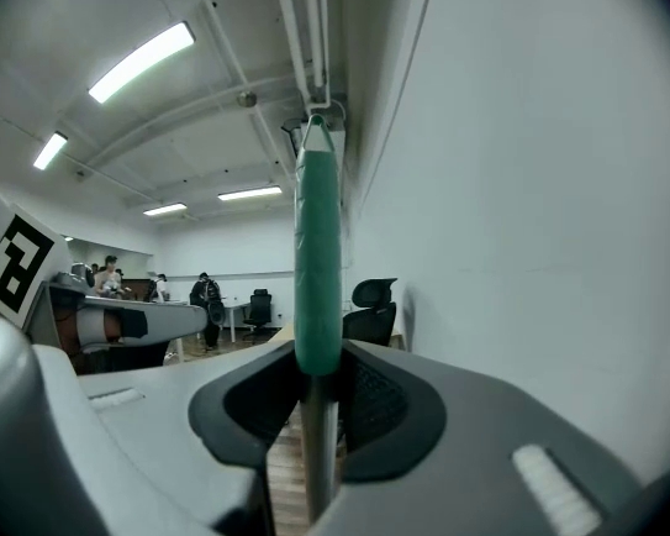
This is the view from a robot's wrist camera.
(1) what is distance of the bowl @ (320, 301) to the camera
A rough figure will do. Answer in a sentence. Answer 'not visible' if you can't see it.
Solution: not visible
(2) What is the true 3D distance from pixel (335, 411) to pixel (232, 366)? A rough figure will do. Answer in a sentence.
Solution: The vector from pixel (335, 411) to pixel (232, 366) has a length of 62 millimeters.
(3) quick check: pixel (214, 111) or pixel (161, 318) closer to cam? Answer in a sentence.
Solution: In the depth comparison of pixel (214, 111) and pixel (161, 318), the closer one is pixel (161, 318).
